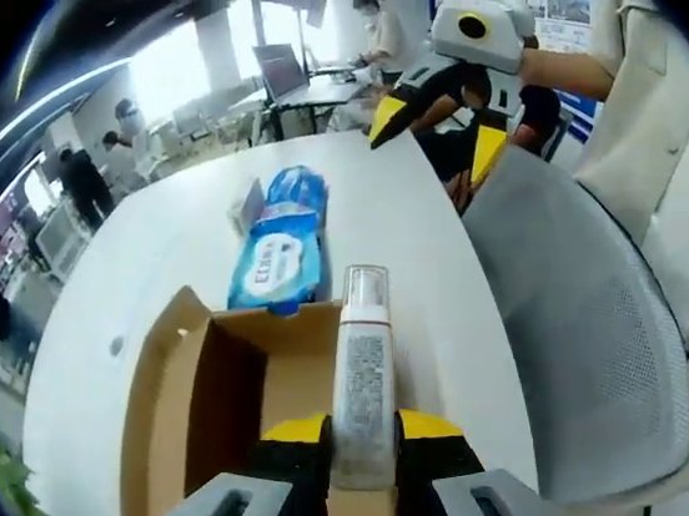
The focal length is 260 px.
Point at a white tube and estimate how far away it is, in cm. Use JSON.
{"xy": [362, 423], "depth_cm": 10.3}
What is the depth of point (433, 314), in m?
0.302
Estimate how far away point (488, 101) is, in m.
0.152
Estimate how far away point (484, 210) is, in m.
0.363
